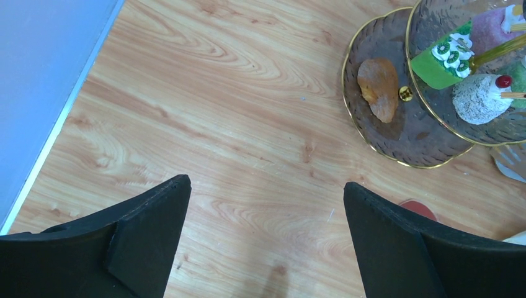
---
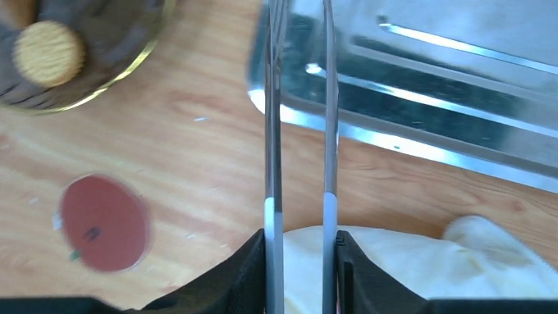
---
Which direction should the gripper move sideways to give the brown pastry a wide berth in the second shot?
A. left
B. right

B

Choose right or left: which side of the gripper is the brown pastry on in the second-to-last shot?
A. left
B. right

B

